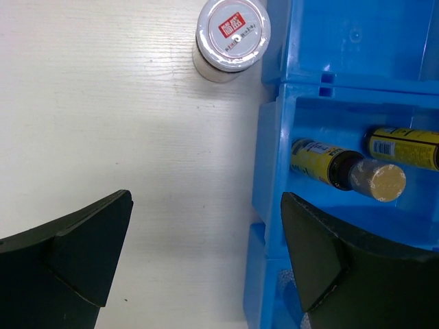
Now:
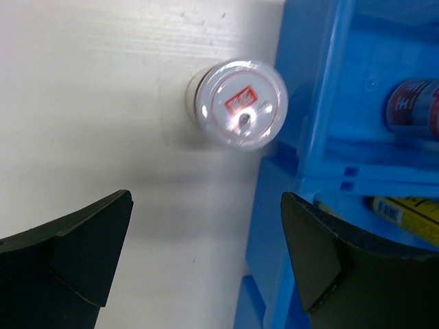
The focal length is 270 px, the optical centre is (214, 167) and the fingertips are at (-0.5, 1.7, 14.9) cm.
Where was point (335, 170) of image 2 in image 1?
[312, 76]
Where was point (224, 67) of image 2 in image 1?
out of view
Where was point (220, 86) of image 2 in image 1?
[214, 13]
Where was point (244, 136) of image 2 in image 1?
[238, 55]
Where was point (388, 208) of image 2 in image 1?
[382, 145]
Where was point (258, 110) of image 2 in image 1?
[247, 33]
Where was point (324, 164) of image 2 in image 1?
[302, 68]
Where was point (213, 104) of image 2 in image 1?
[210, 28]
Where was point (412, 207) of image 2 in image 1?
[402, 137]
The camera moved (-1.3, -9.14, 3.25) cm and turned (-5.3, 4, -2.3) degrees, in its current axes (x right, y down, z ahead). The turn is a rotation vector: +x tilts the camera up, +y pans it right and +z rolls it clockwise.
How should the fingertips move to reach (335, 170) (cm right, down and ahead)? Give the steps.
Same point in image 1: (312, 76)
Lens distortion: small
Corrected for the turn = (312, 76) rotated by (5.3, -4, 2.3) degrees = (298, 53)
Disparity in y = 53 − 170 = -117 px
Pixels from centre = 53 − 167 = -114 px
Depth = (focal length × move down − pixels from centre × move ahead) / disparity = (270 × (-9.14) − (-114) × 3.25) / (-117) = (-2467.8 − (-370.5)) / (-117) = -2097.3 / (-117) = 17.9 cm
Right of the camera = (x − centre x) × depth / focal length = (335 − 214) × 17.9 / 270 = 8.0 cm
Down from the camera = (y − centre y) × depth / focal length = (170 − 167) × 17.9 / 270 = 0.2 cm
From the fingertips = (right, down, depth) − fingertips = (8.0, 0.2, 17.9) − (-0.5, 1.7, 14.9) = (8.5, -1.5, 3.0) cm
Would closing now pinch that exact spot? no
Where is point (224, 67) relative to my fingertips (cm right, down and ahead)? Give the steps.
Same point in image 1: out of view, so can't triangulate
Depth by eye ≈ 16.7 cm
Right of the camera = (x − centre x) × depth / focal length = (224 − 214) × 16.7 / 270 = 0.6 cm
Down from the camera = (y − centre y) × depth / focal length = (67 − 167) × 16.7 / 270 = -6.2 cm
From the fingertips = (right, down, depth) − fingertips = (0.6, -6.2, 16.7) − (-0.5, 1.7, 14.9) = (1.1, -7.9, 1.8) cm
Would closing now pinch that exact spot? no
